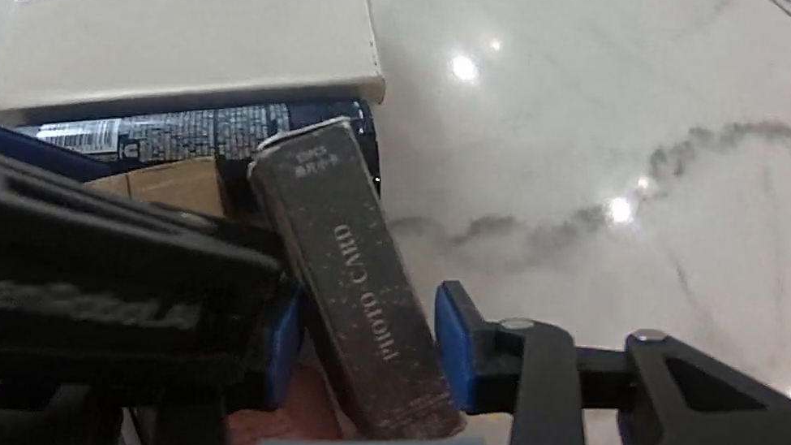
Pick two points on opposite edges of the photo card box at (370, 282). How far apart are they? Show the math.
Physical size ≈ 2.3 cm
Opposite edges: (310, 306), (404, 270)
Size in pixels = sqrt((404 - 310)^2 + (306 - 270)^2) = 101 px
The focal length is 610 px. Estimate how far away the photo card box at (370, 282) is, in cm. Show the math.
Distance from the camera = focal length * physical size / size in pixels = 610 * 2.3 / 101 = 13.9 cm
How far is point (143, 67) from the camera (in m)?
0.212
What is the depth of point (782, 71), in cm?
30.3
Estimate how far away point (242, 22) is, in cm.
22.7
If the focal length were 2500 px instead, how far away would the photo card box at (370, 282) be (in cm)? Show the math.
Distance from the camera = focal length * physical size / size in pixels = 2500 * 2.3 / 101 = 56.9 cm
